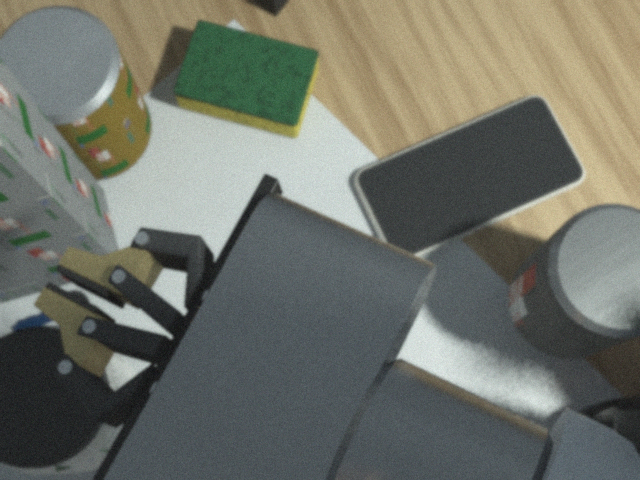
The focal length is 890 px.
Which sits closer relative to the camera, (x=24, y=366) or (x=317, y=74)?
(x=24, y=366)

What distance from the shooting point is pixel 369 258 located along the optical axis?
0.289m

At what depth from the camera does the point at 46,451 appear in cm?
45.9

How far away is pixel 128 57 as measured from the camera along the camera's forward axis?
0.621m

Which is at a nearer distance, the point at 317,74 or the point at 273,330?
the point at 273,330

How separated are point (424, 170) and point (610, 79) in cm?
15.1

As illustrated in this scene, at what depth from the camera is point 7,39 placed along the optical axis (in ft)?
1.653

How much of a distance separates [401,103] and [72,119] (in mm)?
230

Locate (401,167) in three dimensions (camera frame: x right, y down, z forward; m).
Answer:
(0.055, -0.049, 0.594)

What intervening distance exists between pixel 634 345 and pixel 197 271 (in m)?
0.376

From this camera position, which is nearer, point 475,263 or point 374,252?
point 374,252

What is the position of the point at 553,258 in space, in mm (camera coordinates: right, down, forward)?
(126, 10, 477)

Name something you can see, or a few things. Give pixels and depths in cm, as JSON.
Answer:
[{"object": "can", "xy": [581, 285], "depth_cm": 47.1}]

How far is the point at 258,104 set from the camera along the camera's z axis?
582 mm

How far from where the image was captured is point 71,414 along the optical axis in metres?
0.464

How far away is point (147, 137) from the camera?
59.4 cm

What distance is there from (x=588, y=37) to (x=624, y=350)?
0.726 feet

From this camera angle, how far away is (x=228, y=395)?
0.915 ft
